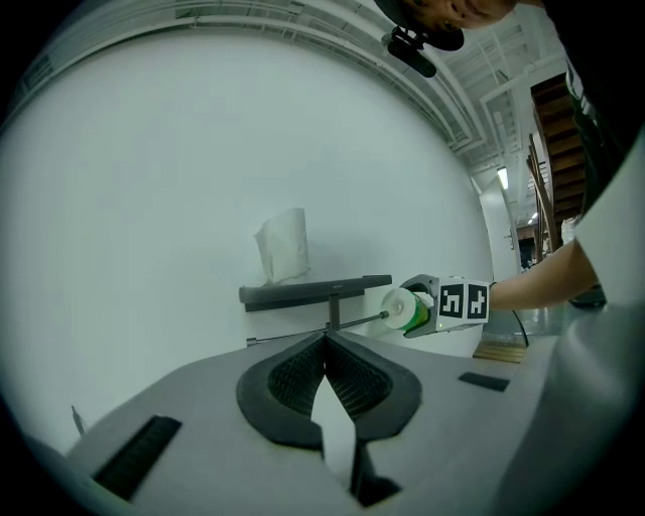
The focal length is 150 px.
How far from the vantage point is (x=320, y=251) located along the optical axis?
339 mm

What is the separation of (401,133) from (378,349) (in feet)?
3.330

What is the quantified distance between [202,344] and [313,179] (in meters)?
0.426

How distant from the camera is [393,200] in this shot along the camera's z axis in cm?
48.9

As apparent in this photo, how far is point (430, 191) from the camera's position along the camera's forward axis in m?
0.665

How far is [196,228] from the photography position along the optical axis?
230mm

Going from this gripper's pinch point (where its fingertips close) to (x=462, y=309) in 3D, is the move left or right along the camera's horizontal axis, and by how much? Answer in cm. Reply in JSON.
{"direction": "right", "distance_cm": 20.2}

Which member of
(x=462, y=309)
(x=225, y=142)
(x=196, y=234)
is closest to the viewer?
(x=462, y=309)

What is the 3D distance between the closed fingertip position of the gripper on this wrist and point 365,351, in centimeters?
3.7

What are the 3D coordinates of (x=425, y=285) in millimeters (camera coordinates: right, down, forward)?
(223, 59, 293)

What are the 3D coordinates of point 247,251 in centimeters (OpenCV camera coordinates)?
(-14.3, -1.4, 27.0)

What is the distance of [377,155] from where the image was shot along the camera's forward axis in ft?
1.605

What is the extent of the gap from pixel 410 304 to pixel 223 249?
38.8 centimetres

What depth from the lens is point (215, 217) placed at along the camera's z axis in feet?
0.812

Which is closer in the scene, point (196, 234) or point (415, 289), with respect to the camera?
point (196, 234)

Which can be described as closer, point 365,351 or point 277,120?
point 365,351

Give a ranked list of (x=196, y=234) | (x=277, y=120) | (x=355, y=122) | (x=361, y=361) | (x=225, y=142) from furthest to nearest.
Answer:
(x=355, y=122), (x=277, y=120), (x=225, y=142), (x=196, y=234), (x=361, y=361)

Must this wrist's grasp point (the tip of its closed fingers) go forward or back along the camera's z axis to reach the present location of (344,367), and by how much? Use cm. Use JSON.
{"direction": "back", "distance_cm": 2.8}

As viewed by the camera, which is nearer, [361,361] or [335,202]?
[361,361]

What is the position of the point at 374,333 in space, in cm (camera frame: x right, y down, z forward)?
(14.0, 20.5, 38.4)

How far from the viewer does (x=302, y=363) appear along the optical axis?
0.257ft

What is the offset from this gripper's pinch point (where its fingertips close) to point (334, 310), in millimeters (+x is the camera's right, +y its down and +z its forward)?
(10, 34, 137)

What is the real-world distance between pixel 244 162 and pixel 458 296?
476 mm

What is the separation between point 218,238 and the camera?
0.812 feet

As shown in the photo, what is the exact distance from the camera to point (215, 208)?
0.248m

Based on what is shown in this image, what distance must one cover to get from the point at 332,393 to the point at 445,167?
1.600 m

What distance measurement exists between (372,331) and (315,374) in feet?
1.122
